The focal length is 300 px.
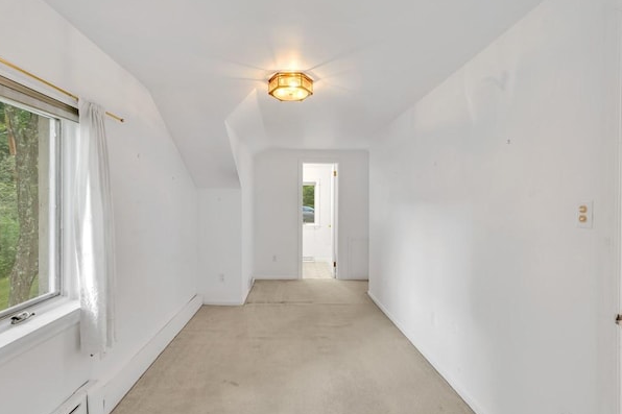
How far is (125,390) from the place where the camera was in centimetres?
203

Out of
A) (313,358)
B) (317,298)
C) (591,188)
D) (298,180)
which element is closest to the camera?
(591,188)

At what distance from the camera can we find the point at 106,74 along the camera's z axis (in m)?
1.90

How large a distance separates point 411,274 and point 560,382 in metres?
1.58

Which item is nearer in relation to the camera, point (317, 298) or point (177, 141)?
point (177, 141)

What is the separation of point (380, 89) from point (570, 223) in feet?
5.41

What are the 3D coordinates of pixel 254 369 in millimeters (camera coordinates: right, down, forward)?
(-451, 1288, 2356)

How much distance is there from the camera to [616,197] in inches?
43.5

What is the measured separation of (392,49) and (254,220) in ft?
12.7

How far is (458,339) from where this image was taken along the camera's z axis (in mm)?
2090

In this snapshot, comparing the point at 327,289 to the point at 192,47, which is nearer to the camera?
the point at 192,47

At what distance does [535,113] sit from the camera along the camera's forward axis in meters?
1.46

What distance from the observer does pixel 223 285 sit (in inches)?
155

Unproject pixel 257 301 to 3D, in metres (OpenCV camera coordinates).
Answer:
(-0.73, 1.29, 4.04)

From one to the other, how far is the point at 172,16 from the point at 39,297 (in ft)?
5.40

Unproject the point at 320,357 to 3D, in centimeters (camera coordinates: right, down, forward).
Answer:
(8, 129, 256)

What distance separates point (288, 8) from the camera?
1.43 metres

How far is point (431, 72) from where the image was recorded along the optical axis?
84.8 inches

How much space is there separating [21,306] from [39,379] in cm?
37

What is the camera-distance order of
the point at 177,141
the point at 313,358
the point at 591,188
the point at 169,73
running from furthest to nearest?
1. the point at 177,141
2. the point at 313,358
3. the point at 169,73
4. the point at 591,188

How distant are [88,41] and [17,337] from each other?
1575mm

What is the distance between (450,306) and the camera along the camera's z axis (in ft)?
7.23

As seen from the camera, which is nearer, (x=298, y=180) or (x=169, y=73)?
(x=169, y=73)
